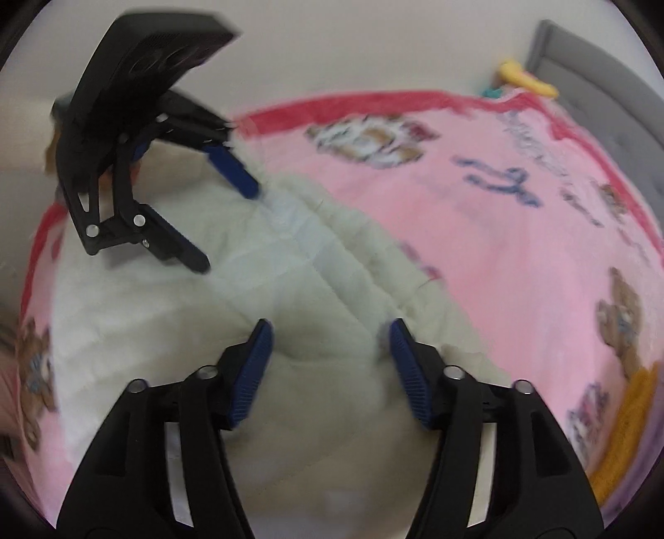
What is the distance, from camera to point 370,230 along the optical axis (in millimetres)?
201

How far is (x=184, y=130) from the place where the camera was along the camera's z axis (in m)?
0.152

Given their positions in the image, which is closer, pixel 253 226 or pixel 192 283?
pixel 192 283

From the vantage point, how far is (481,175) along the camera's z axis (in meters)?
0.346

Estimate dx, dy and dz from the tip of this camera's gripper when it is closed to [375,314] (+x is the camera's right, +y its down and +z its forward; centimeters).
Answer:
(2.6, -0.6, 1.9)

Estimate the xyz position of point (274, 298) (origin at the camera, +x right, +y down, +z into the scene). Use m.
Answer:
(-0.036, 0.023, 0.162)

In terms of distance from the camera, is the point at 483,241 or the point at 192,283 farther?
the point at 483,241

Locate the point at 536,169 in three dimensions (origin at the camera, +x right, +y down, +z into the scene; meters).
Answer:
(0.449, -0.204, 0.391)

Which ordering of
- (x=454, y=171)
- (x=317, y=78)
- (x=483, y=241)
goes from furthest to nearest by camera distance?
(x=317, y=78), (x=454, y=171), (x=483, y=241)

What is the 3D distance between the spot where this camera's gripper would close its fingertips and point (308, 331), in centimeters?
2.1

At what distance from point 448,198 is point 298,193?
0.651 ft

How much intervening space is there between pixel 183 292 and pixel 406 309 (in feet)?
0.498

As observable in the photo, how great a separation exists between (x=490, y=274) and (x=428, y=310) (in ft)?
0.450

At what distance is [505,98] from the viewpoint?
659mm

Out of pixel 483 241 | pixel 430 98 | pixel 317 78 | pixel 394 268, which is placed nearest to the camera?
pixel 394 268

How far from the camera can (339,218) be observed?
0.212m

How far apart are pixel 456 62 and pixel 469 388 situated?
1151 millimetres

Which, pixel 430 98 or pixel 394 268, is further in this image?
pixel 430 98

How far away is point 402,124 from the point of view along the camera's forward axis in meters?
0.430

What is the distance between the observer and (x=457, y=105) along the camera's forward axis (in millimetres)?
520

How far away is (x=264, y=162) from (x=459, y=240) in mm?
285

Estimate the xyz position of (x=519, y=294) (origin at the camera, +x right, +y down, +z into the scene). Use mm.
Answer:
(208, 35, 223)

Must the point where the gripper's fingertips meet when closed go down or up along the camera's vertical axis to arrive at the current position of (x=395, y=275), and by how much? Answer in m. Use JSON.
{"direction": "up", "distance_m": 0.028}

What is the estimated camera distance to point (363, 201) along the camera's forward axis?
0.958 feet

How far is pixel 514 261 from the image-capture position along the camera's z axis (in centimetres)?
24.8

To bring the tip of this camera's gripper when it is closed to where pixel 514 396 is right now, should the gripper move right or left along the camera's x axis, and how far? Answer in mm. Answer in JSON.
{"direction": "right", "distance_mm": 55}

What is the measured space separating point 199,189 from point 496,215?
36.1 centimetres
